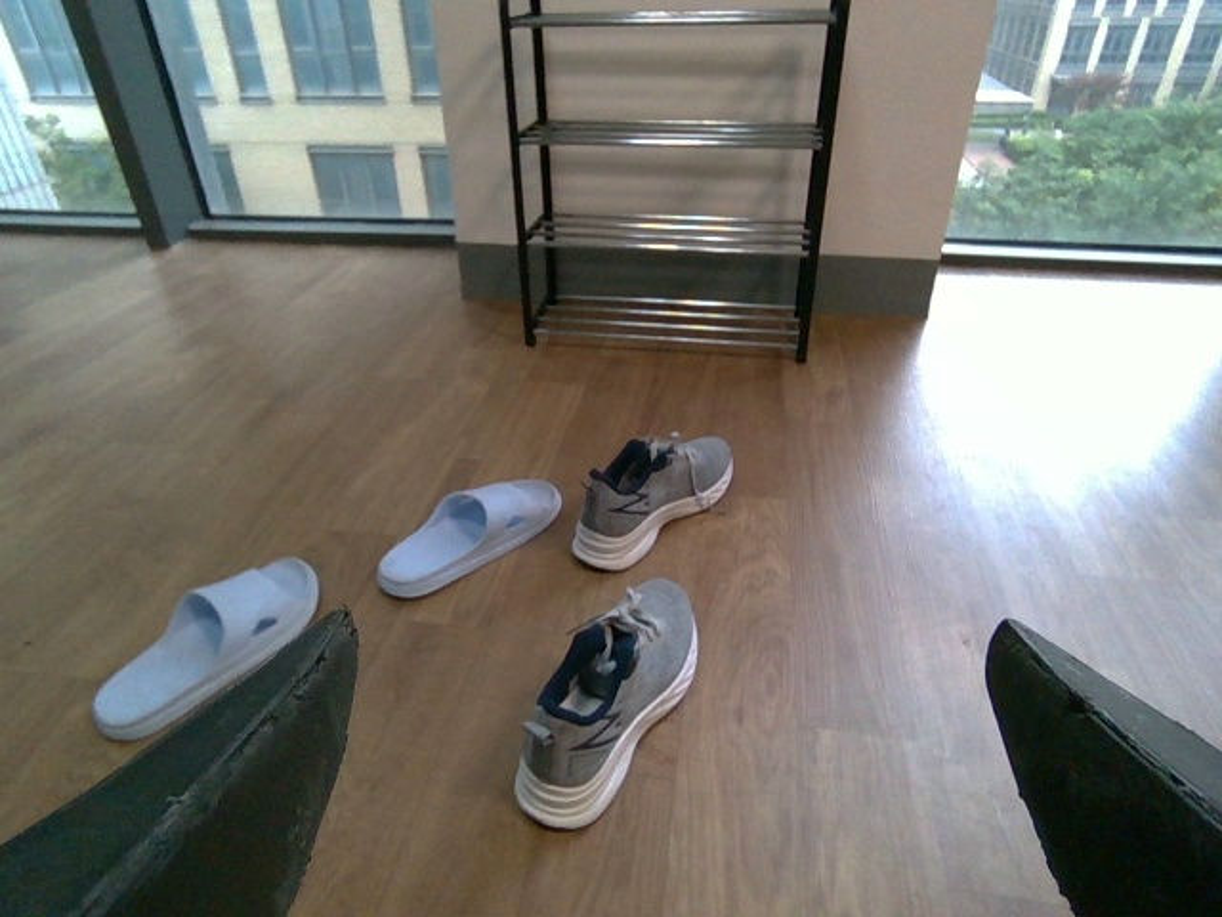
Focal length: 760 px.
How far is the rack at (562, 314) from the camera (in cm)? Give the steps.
Real size ≈ 58.4 cm
Edge pixels: (514, 181), (825, 181)
Size in pixels = 825 - 514 = 311 px
Distance = focal length · real size / size in pixels = 760 · 58.4 / 311 = 142.7 cm
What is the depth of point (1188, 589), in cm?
83.1
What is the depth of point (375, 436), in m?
1.14
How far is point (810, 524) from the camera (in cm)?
94.4
